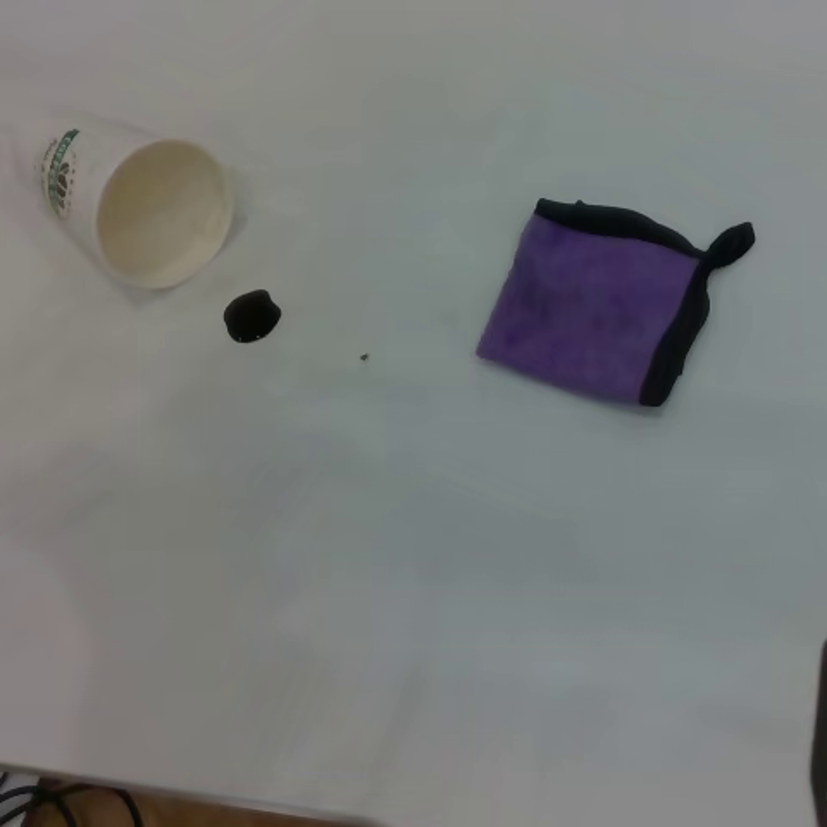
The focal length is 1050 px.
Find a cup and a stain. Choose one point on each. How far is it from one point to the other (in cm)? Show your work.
Cup: at (143, 198), depth ≈ 61.2 cm
Stain: at (250, 317), depth ≈ 61.0 cm
Difference across the image ≈ 9.3 cm
Depth difference = 61.2 − 61.0 = 0.2 cm
Distance = √(difference across the image² + depth difference²) = √(9.3² + 0.2²) = 9.3 cm
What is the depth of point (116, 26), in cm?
75.4
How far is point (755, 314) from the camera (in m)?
0.590
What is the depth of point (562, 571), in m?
0.515
